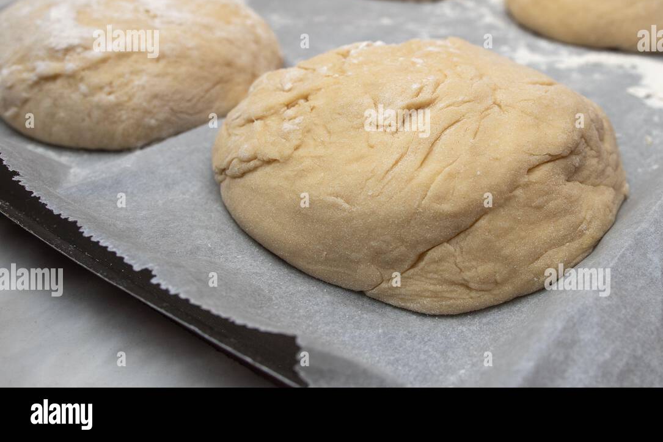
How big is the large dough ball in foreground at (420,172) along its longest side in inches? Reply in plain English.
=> The physical length of the large dough ball in foreground at (420,172) comes to roughly 6.7 in.
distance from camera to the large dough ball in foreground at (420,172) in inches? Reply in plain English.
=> From where the picture was taken, the large dough ball in foreground at (420,172) is about 17.4 in away.
